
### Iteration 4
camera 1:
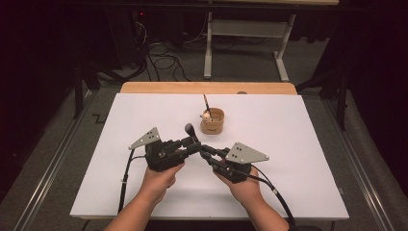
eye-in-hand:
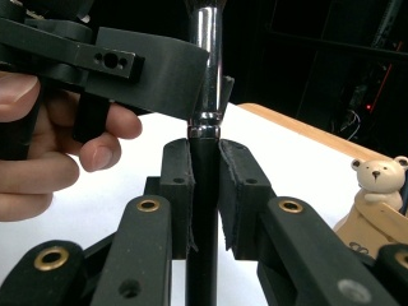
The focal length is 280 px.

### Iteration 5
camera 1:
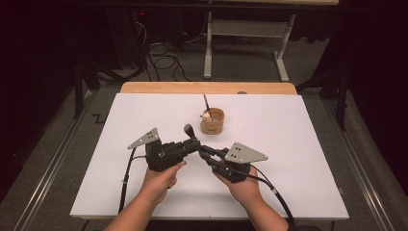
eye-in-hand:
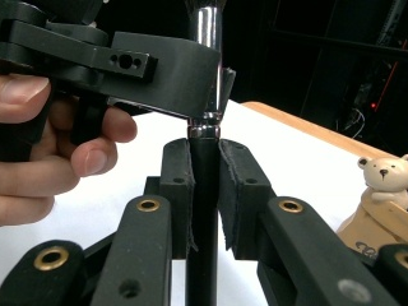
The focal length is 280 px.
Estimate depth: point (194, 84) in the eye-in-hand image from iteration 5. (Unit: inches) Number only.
4
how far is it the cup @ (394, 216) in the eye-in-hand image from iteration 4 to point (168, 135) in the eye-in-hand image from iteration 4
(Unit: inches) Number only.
13
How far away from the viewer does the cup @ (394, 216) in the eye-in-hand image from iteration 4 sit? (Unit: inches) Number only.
8
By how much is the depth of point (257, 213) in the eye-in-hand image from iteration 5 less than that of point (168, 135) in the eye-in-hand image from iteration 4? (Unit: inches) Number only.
15
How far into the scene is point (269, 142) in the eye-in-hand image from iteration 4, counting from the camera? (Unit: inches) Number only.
18
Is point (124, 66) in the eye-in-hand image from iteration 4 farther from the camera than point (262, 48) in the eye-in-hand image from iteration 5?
no
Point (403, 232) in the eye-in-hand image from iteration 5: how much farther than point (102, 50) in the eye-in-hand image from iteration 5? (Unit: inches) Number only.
4
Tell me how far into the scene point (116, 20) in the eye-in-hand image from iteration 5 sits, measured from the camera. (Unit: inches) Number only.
33
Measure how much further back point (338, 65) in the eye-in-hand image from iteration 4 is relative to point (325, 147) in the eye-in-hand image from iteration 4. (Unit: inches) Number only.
37
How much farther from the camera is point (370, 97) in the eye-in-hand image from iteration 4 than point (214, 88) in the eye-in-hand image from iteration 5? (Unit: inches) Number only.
69
